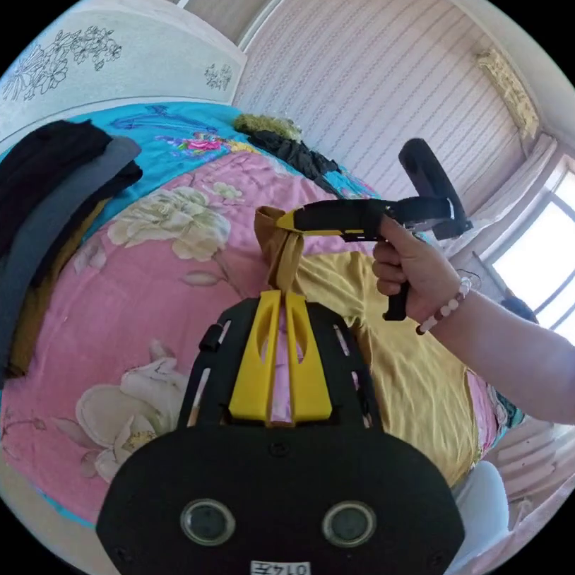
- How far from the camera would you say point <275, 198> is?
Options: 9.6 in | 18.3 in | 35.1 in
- 18.3 in
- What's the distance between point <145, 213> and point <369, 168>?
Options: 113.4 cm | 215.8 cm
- 215.8 cm
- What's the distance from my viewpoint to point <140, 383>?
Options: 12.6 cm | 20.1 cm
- 12.6 cm
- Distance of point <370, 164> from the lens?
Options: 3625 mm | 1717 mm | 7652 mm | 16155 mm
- 1717 mm
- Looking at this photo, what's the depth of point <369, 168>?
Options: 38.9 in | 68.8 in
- 68.8 in
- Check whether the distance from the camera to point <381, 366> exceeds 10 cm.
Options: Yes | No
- Yes
